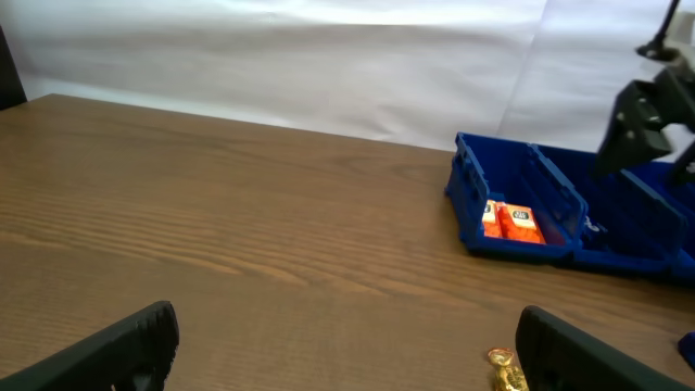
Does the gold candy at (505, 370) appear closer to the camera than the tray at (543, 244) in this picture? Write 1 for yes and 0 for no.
1
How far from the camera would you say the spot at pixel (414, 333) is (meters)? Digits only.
0.289
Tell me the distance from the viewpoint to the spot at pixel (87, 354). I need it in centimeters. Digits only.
7.0
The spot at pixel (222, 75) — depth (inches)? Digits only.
22.7
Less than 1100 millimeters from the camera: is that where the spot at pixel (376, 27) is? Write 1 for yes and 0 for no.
1
